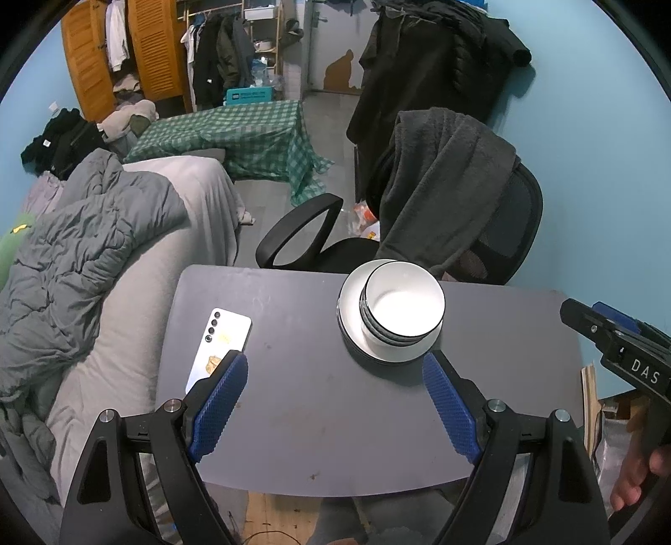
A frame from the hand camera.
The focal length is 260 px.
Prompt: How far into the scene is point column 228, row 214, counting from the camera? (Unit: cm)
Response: Roughly 110.1 cm.

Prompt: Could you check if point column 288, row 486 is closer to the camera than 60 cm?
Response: yep

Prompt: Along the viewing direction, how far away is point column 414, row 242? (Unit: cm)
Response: I'd estimate 66.1 cm.

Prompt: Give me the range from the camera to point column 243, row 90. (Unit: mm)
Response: Its depth is about 1358 mm.

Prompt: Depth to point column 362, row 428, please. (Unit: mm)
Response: About 343 mm from the camera.

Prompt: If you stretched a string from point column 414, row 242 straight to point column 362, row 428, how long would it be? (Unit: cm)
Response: Around 48.7 cm, point to point.

